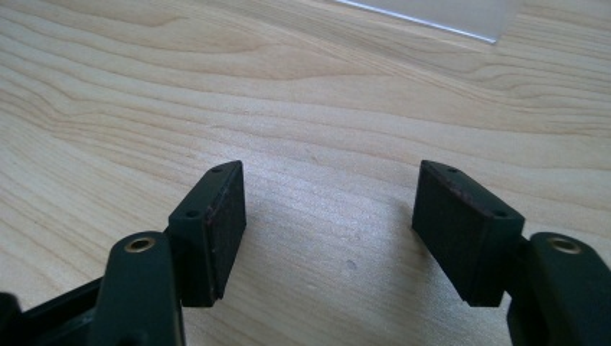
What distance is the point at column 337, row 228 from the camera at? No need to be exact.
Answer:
11 cm
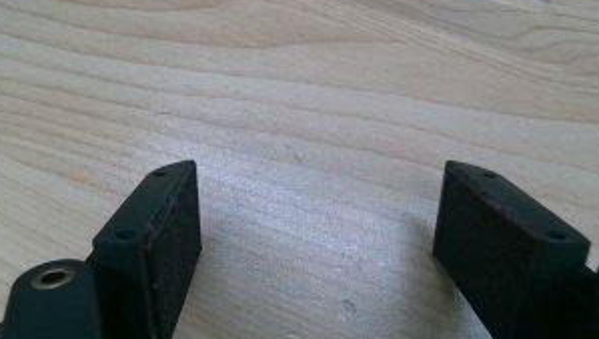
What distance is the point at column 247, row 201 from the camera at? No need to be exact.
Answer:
11 cm
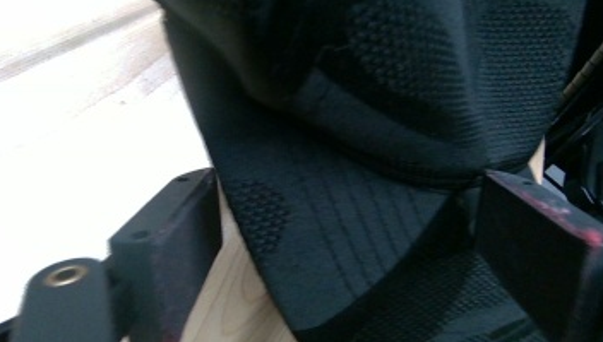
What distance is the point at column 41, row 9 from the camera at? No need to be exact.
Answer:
20 cm
